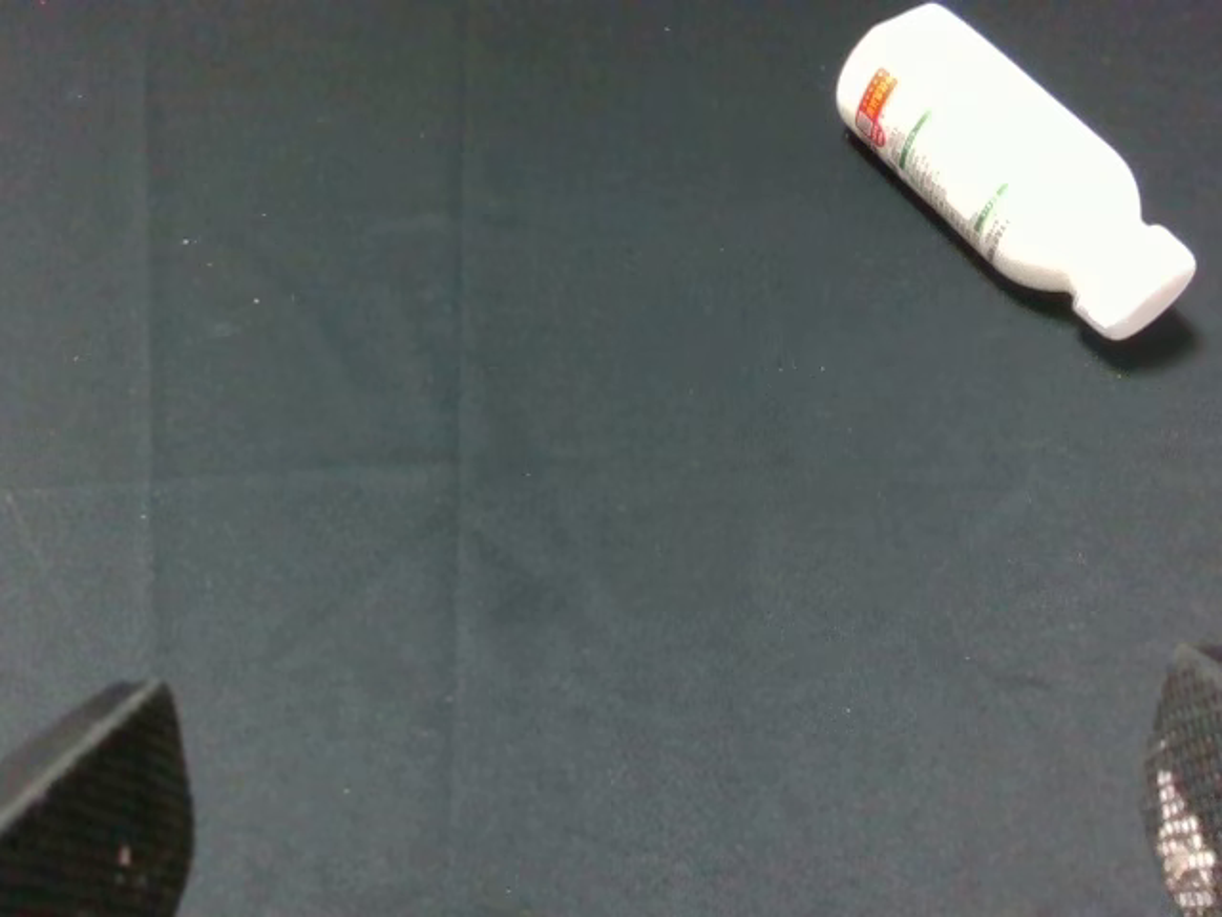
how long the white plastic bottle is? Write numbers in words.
six inches
